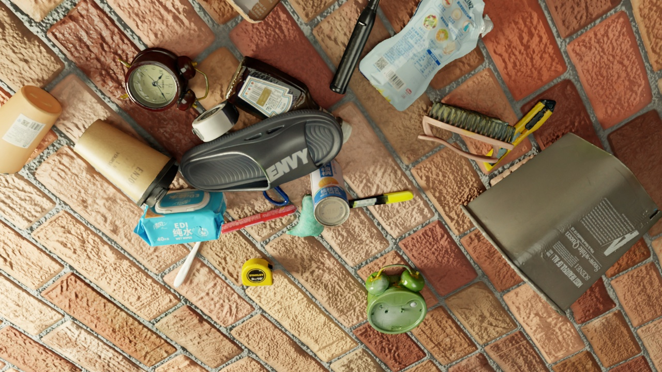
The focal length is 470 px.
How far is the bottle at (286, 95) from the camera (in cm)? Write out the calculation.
Opposite edges: (233, 75), (350, 135)
Physical size across the line of sight ≈ 19.9 cm
Apparent size = √((350 − 233)² + (135 − 75)²) = 131 px
Depth = focal length × physical size ÷ apparent size = 470 × 19.9 ÷ 131 = 71.4 cm
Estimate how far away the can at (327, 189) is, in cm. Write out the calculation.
Opposite edges: (328, 162), (335, 226)
Physical size across the line of sight ≈ 10.0 cm
Apparent size = √((335 − 328)² + (226 − 162)²) = 64 px
Depth = focal length × physical size ÷ apparent size = 470 × 10.0 ÷ 64 = 73.4 cm
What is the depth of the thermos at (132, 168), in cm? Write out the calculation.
Opposite edges: (77, 139), (168, 189)
Physical size across the line of sight ≈ 15.8 cm
Apparent size = √((168 − 77)² + (189 − 139)²) = 104 px
Depth = focal length × physical size ÷ apparent size = 470 × 15.8 ÷ 104 = 71.4 cm
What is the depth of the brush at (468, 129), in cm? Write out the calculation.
Opposite edges: (422, 117), (513, 148)
Physical size across the line of sight ≈ 15.2 cm
Apparent size = √((513 − 422)² + (148 − 117)²) = 96 px
Depth = focal length × physical size ÷ apparent size = 470 × 15.2 ÷ 96 = 74.4 cm
